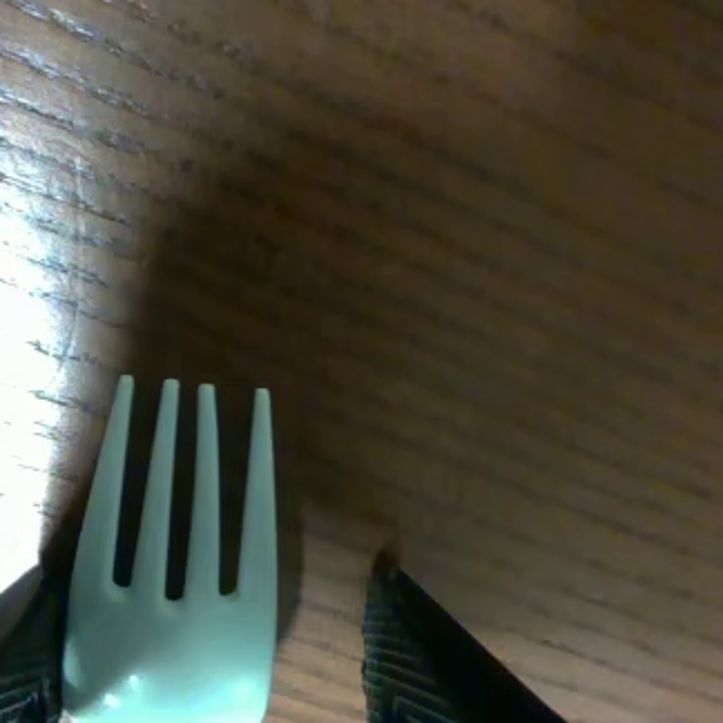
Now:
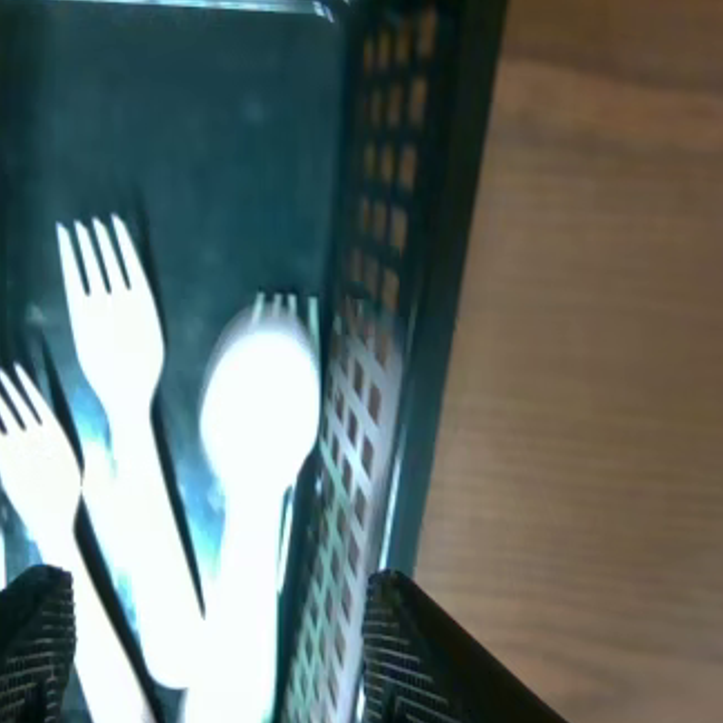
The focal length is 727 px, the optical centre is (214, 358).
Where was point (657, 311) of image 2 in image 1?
[548, 187]
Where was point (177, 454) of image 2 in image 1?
out of view
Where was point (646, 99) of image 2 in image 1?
out of view
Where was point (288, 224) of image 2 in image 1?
out of view
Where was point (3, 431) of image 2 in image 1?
out of view
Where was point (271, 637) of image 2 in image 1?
out of view
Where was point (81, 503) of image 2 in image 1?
out of view
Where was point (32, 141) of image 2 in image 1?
out of view
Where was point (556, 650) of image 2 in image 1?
out of view
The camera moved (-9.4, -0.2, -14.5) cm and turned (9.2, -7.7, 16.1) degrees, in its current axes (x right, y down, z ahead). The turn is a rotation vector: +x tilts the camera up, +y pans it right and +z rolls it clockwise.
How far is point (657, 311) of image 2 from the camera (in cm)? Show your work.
Same point in image 1: (548, 187)
Lens distortion: small
Without the rotation = (548, 187) rotated by (-9.2, 7.7, -16.1) degrees = (611, 196)
Parallax in y = 196 - 311 = -115 px
Pixels from centre = 196 - 358 = -162 px
Depth = (focal length * move down - pixels from centre * move ahead) / parallax = (727 * (-0.2) - (-162) * (-14.5)) / (-115) = (-145.4 - 2349) / (-115) = -2494.4 / (-115) = 21.7 cm
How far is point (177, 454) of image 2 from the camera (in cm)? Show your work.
Same point in image 1: out of view, so can't triangulate
Estimated depth: about 23.1 cm
